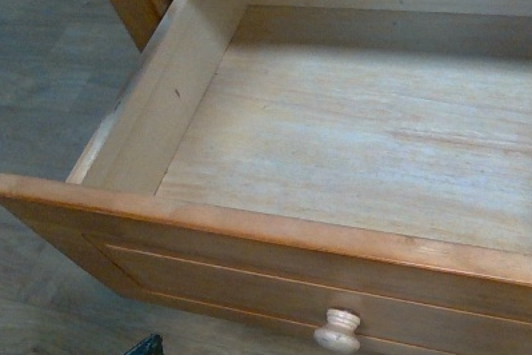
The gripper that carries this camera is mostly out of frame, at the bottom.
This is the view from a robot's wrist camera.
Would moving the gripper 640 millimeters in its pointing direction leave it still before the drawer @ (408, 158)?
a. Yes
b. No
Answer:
b
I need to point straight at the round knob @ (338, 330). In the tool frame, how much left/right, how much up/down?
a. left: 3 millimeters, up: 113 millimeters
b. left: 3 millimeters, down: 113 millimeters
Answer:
b
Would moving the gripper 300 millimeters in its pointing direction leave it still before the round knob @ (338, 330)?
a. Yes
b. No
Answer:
b
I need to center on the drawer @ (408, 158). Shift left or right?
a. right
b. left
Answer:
a
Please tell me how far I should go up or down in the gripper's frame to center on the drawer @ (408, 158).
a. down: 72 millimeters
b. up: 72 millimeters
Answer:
a
